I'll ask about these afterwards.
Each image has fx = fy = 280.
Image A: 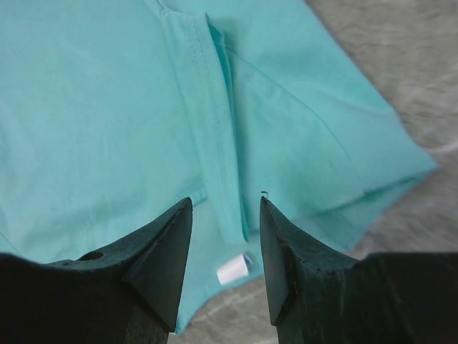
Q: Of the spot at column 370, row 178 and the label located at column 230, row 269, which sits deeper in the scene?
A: the label located at column 230, row 269
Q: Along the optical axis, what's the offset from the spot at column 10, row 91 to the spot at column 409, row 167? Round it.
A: about -0.09m
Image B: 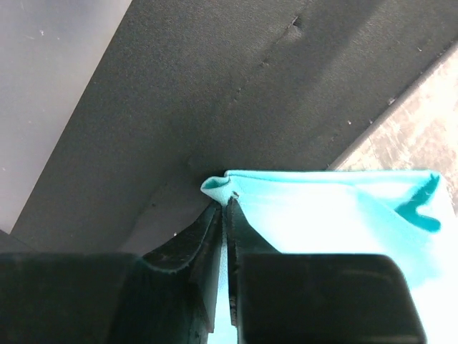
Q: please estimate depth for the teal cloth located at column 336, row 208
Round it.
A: about 0.15m
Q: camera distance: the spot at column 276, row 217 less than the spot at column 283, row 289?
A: nope
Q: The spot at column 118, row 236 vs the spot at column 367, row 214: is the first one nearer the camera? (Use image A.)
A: nope
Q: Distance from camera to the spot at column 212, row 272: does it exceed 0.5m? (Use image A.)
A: nope
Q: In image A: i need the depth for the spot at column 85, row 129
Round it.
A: about 0.25m
